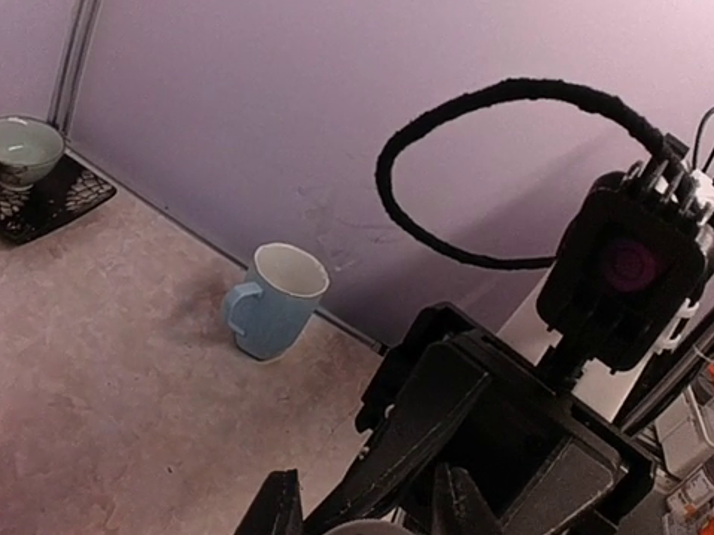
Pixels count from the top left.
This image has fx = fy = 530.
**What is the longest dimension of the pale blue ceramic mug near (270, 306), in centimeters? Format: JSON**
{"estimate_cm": 12.5}

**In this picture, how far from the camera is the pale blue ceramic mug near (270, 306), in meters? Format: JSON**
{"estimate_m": 0.509}

